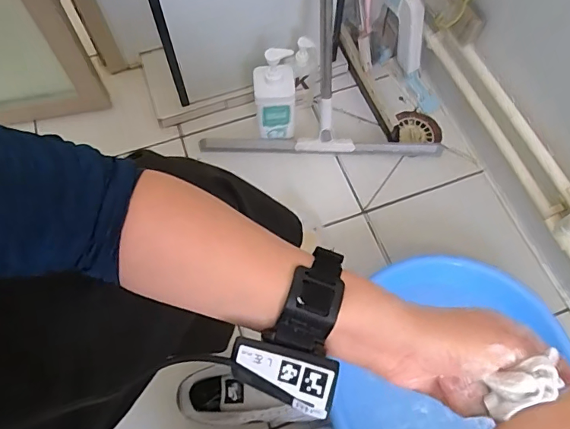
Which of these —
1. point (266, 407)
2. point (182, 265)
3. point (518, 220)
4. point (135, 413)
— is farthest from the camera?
point (518, 220)

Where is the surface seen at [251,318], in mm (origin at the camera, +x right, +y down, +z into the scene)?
(-23, 70, 311)

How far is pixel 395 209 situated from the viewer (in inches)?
36.65

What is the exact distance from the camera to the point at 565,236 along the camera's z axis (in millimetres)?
744

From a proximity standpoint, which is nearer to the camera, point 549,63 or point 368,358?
point 368,358

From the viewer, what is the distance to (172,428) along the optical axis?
780 mm

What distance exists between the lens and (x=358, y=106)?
1.015 m

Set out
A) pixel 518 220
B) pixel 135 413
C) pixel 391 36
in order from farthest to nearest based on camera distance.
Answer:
pixel 391 36, pixel 518 220, pixel 135 413

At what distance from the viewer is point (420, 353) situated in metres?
0.299

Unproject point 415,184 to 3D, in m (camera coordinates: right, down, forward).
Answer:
(0.267, -0.062, 0.939)

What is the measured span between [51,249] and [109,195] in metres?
0.046

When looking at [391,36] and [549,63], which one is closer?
[549,63]

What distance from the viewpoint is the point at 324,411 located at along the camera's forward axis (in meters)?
0.286

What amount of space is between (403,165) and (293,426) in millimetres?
541

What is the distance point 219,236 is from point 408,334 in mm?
138

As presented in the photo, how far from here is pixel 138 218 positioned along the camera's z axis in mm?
284

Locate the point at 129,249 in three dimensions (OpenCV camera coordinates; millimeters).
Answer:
(-98, 22, 286)

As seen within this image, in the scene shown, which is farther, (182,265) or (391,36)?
(391,36)

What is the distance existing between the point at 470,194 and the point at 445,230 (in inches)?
3.68

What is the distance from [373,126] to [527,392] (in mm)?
777

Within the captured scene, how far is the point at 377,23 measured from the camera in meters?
0.972

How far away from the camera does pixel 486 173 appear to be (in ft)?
3.065

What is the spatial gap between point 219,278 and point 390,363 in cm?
12.7
